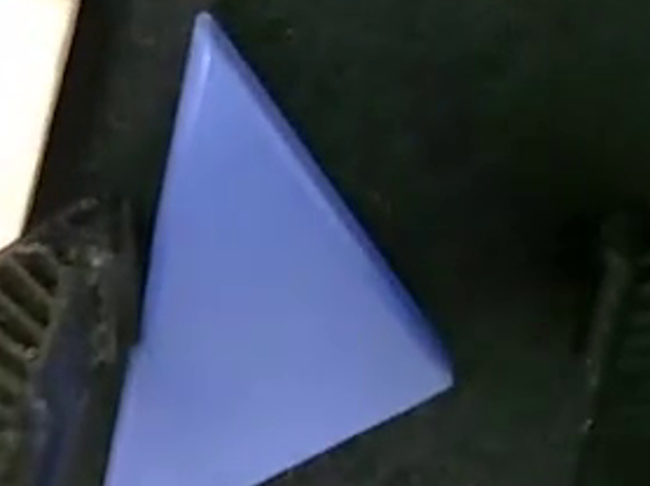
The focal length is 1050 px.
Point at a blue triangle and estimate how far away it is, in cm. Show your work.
Location: (284, 337)
Endpoints: (148, 285), (439, 342)
Apparent size = sqrt((439 - 148)^2 + (342 - 285)^2) = 297 px
Real size: about 3.2 cm
Distance from the camera = focal length * real size / apparent size = 1050 * 3.2 / 297 = 11.3 cm
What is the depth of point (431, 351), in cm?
11.4
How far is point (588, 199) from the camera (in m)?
0.11
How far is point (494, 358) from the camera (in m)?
0.12
